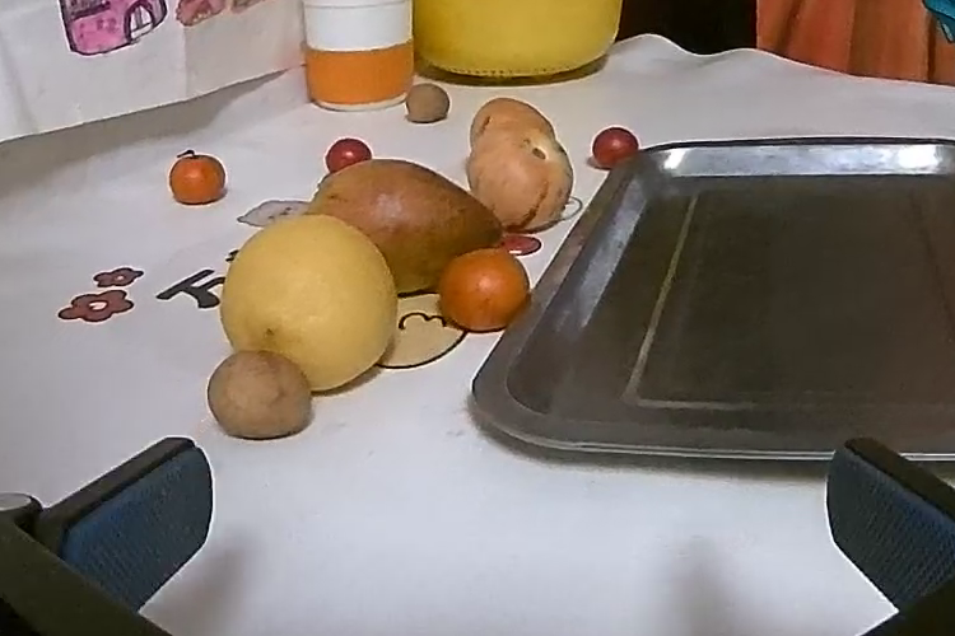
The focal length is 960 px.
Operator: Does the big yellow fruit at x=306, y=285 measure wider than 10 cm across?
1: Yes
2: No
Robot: 2
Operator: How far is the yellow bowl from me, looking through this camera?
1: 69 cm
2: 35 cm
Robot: 1
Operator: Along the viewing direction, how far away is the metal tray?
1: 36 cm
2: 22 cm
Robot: 1
